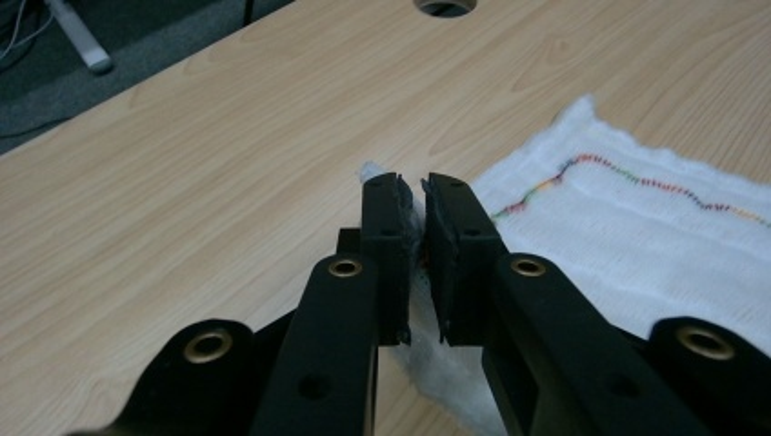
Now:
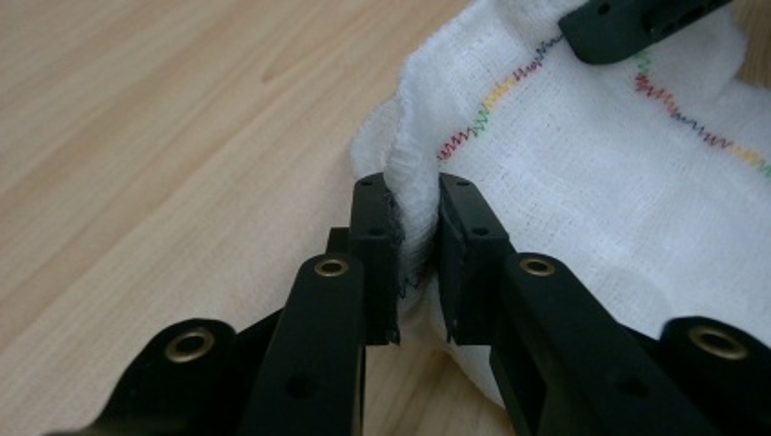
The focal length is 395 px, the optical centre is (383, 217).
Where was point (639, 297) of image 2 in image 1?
hidden
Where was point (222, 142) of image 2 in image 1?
hidden
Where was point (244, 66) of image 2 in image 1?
[416, 141]
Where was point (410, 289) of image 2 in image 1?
on the gripper
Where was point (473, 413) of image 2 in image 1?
hidden
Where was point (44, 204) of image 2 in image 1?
[289, 213]
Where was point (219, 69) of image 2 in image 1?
[399, 141]
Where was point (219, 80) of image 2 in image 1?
[399, 149]
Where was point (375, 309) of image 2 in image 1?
on the gripper
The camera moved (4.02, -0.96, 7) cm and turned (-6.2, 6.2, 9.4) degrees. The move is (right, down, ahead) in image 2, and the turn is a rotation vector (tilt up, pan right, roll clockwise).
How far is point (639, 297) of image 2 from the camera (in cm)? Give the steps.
Same point in image 1: hidden, so can't triangulate
Depth by eye ≈ 10.0 cm
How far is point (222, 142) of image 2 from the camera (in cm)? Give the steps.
Same point in image 1: hidden, so can't triangulate
Depth by eye ≈ 14.1 cm
